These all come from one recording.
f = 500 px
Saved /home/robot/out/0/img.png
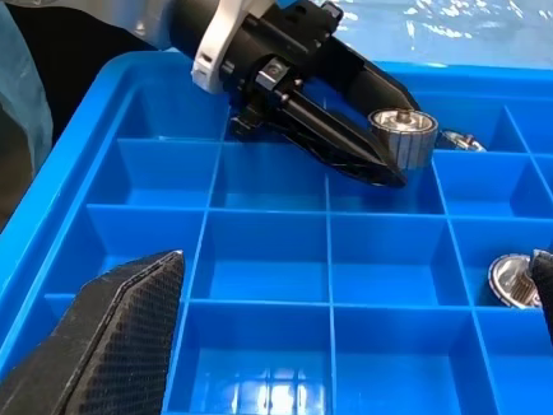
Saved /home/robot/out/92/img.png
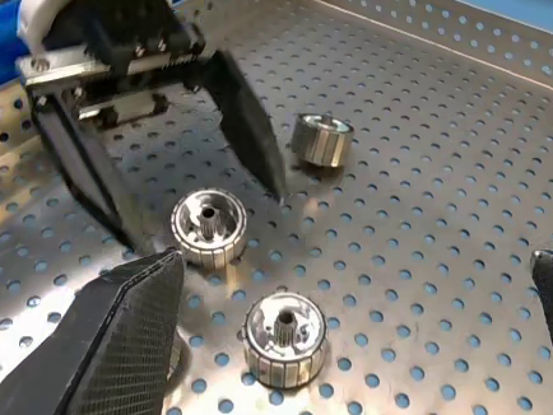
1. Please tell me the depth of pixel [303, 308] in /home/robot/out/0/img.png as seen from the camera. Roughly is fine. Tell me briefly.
Pixel [303, 308] in /home/robot/out/0/img.png is at a depth of 0.19 m.
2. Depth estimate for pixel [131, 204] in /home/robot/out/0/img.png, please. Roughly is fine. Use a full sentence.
In camera coordinates, pixel [131, 204] in /home/robot/out/0/img.png has a depth of 0.27 m.
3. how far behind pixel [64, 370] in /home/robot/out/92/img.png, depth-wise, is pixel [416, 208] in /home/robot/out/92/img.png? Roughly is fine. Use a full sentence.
Subtracting the depth of pixel [64, 370] in /home/robot/out/92/img.png from that of pixel [416, 208] in /home/robot/out/92/img.png gives 0.23 m.
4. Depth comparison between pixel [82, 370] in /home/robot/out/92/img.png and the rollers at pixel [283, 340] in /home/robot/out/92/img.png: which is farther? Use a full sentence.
Of the two, pixel [82, 370] in /home/robot/out/92/img.png and the rollers at pixel [283, 340] in /home/robot/out/92/img.png, the farther is the rollers at pixel [283, 340] in /home/robot/out/92/img.png.
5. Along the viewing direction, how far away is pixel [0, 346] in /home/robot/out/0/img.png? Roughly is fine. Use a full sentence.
Looking through the camera, pixel [0, 346] in /home/robot/out/0/img.png is about 0.17 m away.
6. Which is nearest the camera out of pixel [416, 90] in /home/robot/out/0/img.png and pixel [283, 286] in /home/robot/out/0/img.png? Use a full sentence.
Between pixel [416, 90] in /home/robot/out/0/img.png and pixel [283, 286] in /home/robot/out/0/img.png, the one more in the foreground is pixel [283, 286] in /home/robot/out/0/img.png.
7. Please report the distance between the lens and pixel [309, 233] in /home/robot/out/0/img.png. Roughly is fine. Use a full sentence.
Pixel [309, 233] in /home/robot/out/0/img.png has a depth from the camera of 0.23 m.
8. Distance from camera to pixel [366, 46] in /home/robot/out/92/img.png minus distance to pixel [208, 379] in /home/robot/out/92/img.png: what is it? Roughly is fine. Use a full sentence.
The difference in camera distance, pixel [366, 46] in /home/robot/out/92/img.png minus pixel [208, 379] in /home/robot/out/92/img.png, is 0.20 m.
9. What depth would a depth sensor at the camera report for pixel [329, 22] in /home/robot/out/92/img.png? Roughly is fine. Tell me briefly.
The camera depth at pixel [329, 22] in /home/robot/out/92/img.png is 0.44 m.
